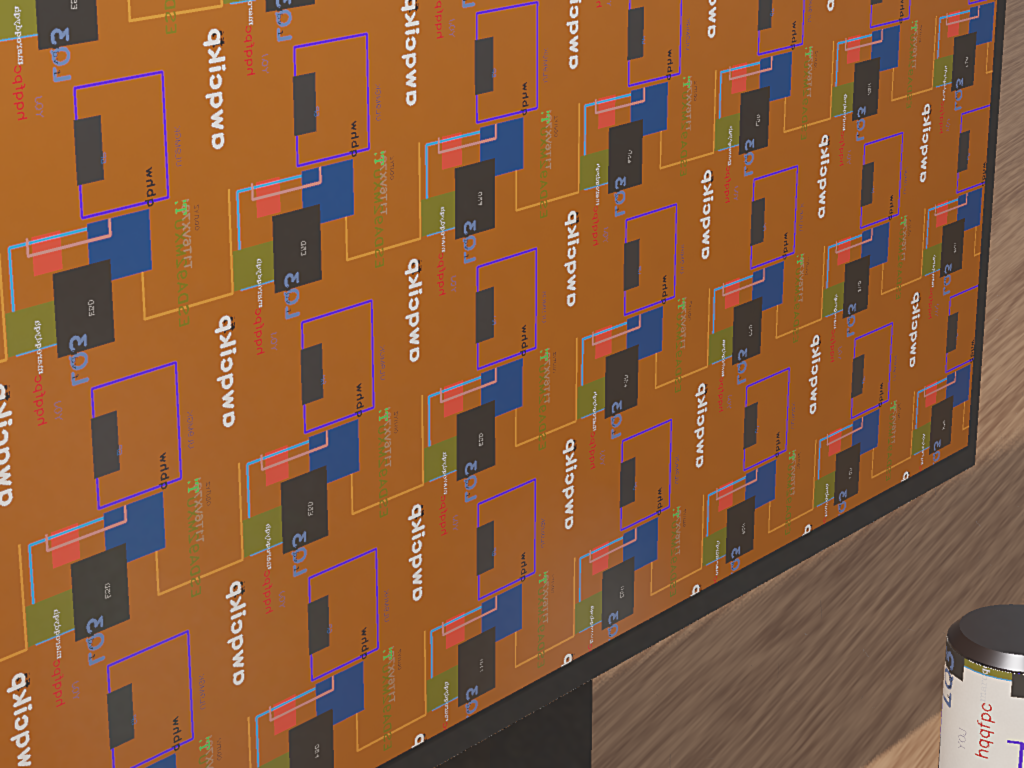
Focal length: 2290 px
<question>Which is farther out, the spot at (137, 597) or the spot at (983, 708)?</question>
<answer>spot at (983, 708)</answer>
<question>the spot at (566, 698) further from lens than the spot at (162, 429)</question>
<answer>yes</answer>
<question>distance the spot at (996, 669) and the spot at (137, 597)
Give it in centimetres.</question>
<answer>33.3</answer>
<question>Can you tell if the spot at (1003, 560) is closer to the camera than the spot at (855, 50)?</question>
<answer>no</answer>
